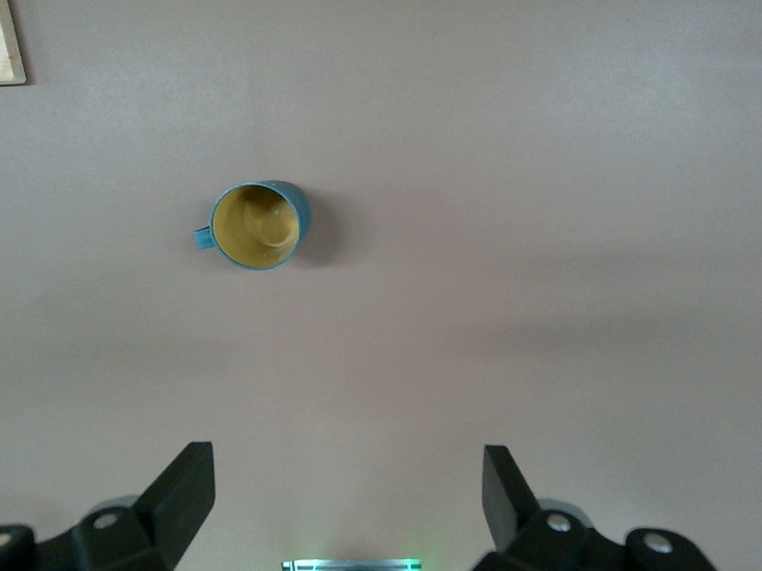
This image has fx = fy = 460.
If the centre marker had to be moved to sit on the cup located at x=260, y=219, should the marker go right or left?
left
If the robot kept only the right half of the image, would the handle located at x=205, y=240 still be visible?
no
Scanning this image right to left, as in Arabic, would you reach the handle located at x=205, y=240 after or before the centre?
after
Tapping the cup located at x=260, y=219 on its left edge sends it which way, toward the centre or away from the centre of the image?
toward the centre
